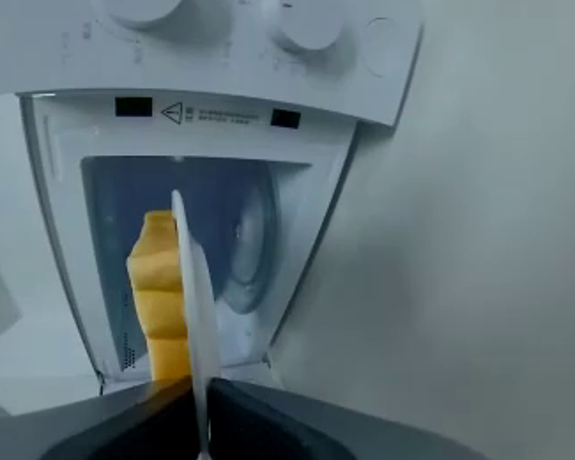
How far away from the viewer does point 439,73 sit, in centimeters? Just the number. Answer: 17.2
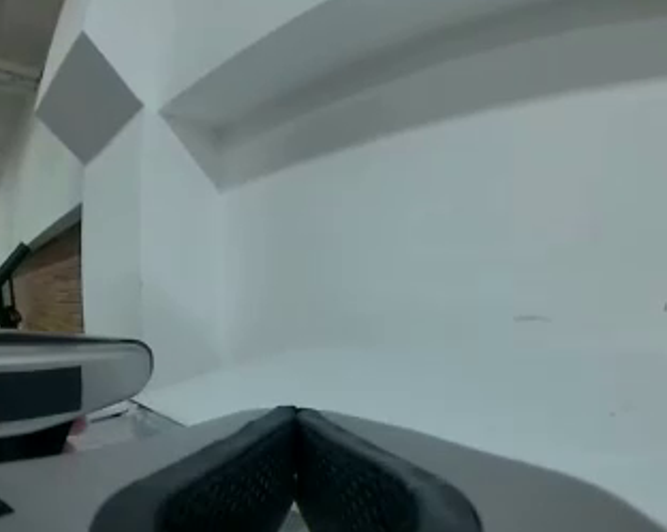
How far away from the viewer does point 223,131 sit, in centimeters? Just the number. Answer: 71.6
